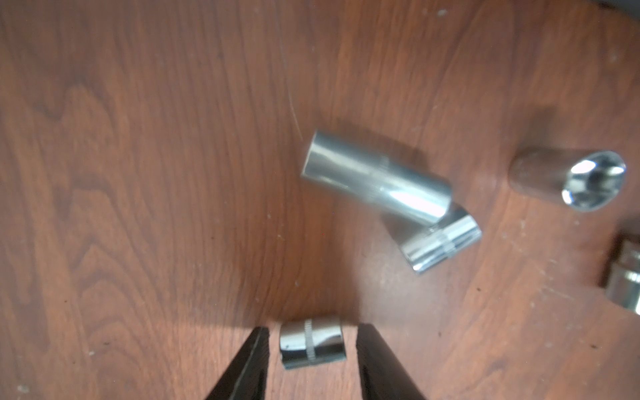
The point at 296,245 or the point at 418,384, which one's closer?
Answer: point at 296,245
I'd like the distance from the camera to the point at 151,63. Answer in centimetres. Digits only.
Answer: 7.6
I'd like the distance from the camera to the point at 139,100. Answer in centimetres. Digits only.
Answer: 7.9
